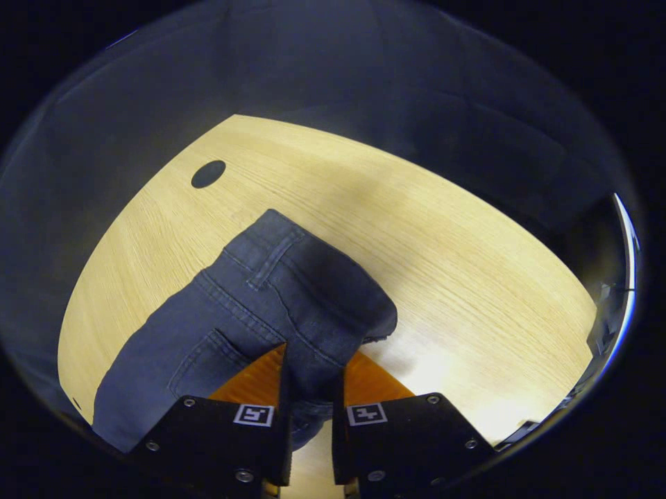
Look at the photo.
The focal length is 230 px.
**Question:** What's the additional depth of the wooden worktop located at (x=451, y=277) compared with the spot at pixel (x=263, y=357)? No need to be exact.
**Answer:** 4 cm

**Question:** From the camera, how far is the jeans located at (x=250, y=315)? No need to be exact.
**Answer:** 14 cm

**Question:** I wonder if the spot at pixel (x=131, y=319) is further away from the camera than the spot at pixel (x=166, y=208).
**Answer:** no

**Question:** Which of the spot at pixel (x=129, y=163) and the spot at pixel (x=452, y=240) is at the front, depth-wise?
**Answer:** the spot at pixel (x=452, y=240)

